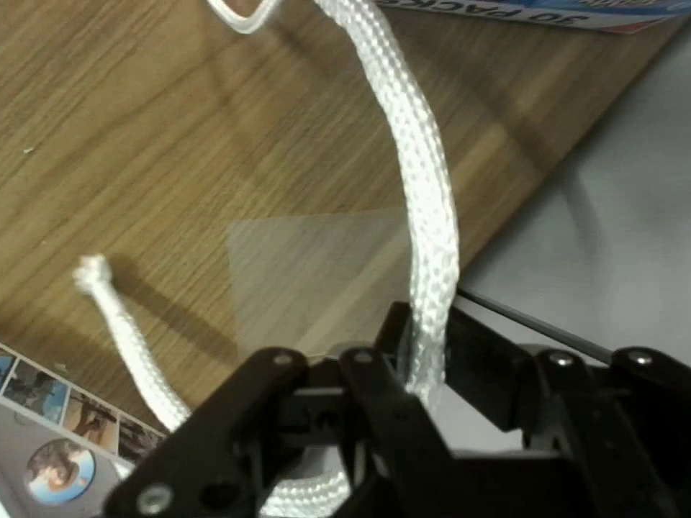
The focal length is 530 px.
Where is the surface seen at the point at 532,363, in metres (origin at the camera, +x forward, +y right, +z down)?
(0.126, 0.044, 0.025)

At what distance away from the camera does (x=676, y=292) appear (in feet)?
0.846

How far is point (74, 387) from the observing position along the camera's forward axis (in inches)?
11.90

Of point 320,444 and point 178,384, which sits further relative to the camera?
point 178,384

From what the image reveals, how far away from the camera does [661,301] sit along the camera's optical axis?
26.0 cm

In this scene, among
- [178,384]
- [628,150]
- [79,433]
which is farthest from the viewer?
[628,150]

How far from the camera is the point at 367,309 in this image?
0.348 meters

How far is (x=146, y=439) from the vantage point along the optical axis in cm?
30.3

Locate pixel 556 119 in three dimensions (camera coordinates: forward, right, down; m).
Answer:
(0.361, 0.142, -0.094)

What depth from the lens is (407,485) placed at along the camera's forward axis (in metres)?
0.078

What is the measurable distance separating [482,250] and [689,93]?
165mm

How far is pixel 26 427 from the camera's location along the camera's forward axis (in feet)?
0.812

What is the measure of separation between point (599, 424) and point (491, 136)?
0.927ft

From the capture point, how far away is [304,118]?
1.037ft

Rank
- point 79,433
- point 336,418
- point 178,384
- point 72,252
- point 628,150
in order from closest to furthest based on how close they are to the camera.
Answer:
point 336,418 < point 79,433 < point 72,252 < point 178,384 < point 628,150

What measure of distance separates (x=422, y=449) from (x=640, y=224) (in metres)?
0.274

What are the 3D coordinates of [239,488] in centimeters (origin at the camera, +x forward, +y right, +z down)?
(8.6, -1.8, 3.8)

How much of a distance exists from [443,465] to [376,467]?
0.048 ft

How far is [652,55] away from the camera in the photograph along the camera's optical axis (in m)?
0.372

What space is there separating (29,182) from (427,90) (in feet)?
0.779

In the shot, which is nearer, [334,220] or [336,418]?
[336,418]

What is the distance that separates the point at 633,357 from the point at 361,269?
0.738ft

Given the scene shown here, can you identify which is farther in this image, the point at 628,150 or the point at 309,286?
the point at 628,150
